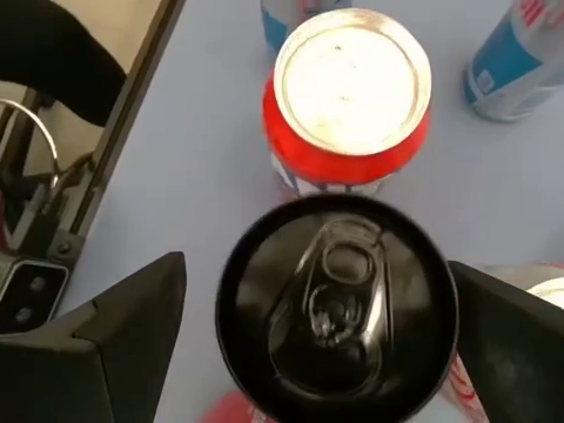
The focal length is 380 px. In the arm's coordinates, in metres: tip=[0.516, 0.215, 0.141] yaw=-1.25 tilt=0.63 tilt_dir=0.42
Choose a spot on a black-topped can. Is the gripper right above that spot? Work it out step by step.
Black-topped can: at (337, 308)
Where the gripper would land: (320, 277)
Offset right in the image ≈ 0.003 m
Offset up in the image ≈ -0.009 m
Image right, in the arm's axes = (cos(yaw), sin(yaw)) = (cos(-1.25), sin(-1.25)) = (0.315, -0.949)
Image up, in the arm's axes = (-sin(yaw), cos(yaw)) = (0.949, 0.315)
Move = offset right · image right + offset up · image up = 0.003 · (0.315, -0.949) + (-0.009) · (0.949, 0.315) = (-0.008, -0.006) m
Goal = tip + move = (0.516, 0.215) + (-0.008, -0.006) = (0.508, 0.209) m
Length of the move = √((-0.008)² + (-0.006)²) = 0.010 m
Lined up (within 0.02 m)? 0.010 < 0.02, so yes
